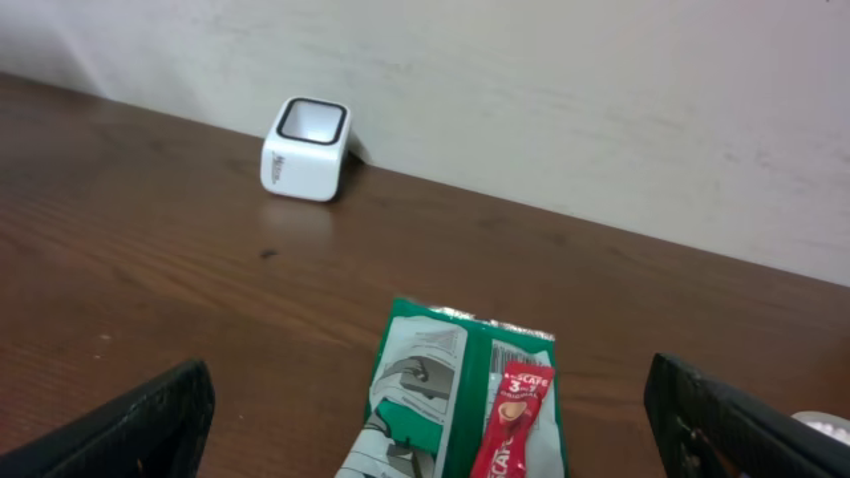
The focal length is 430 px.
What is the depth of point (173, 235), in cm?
40.1
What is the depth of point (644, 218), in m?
0.594
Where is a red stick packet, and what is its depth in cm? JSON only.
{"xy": [526, 379], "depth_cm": 29.3}
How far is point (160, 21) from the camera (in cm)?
59.3
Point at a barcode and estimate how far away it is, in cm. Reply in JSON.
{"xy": [502, 356], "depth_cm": 32.3}
